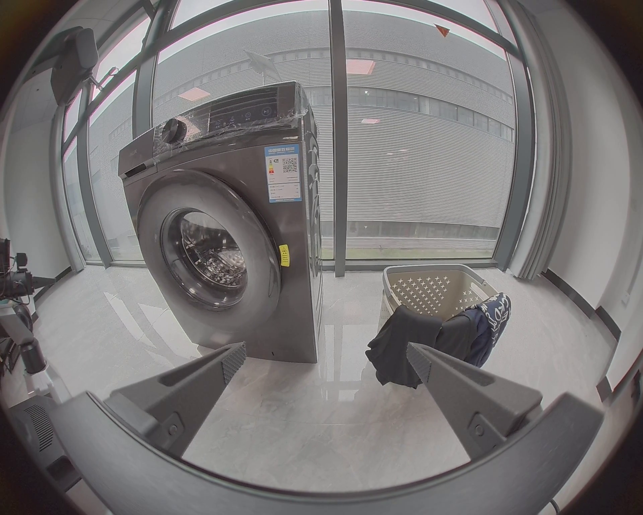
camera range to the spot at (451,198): 103.0 cm.
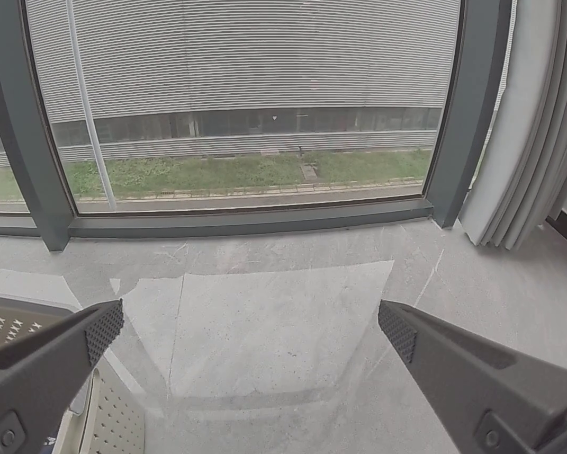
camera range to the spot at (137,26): 56.3 cm.
